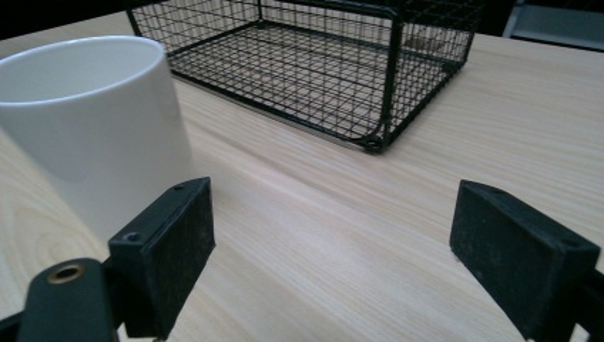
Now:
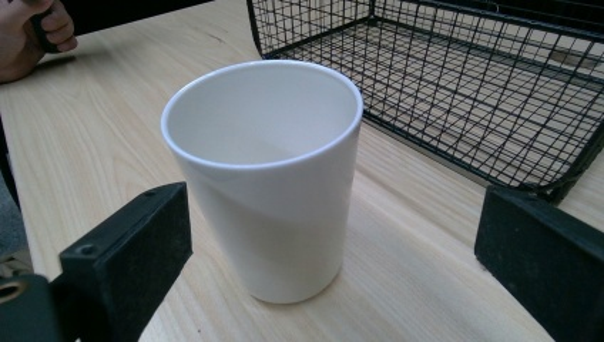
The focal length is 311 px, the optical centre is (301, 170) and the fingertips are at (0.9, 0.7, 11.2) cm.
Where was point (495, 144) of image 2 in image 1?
[347, 110]
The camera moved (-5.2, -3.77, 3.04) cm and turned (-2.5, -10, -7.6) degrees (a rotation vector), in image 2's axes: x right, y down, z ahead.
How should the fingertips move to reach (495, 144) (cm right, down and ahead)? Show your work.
Match in image 1: (347, 110)
Lens distortion: small
With the camera's turn undone = (347, 110) rotated by (2.5, 10, 7.6) degrees = (414, 103)
Disparity in x = 414 − 495 = -81 px
Pixels from centre = 414 − 301 = 113 px
Depth = (focal length × move right − pixels from centre × move ahead) / disparity = (311 × (-5.2) − 113 × 3.04) / (-81) = (-1617.2 − 343.52) / (-81) = -1960.72 / (-81) = 24.2 cm
Right of the camera = (x − centre x) × depth / focal length = (495 − 301) × 24.2 / 311 = 15.1 cm
Down from the camera = (y − centre y) × depth / focal length = (144 − 170) × 24.2 / 311 = -2.0 cm
Offset = (right, down, depth) − fingertips = (15.1, -2.0, 24.2) − (0.9, 0.7, 11.2) = (14.2, -2.7, 13.0) cm
Between the fingers? no
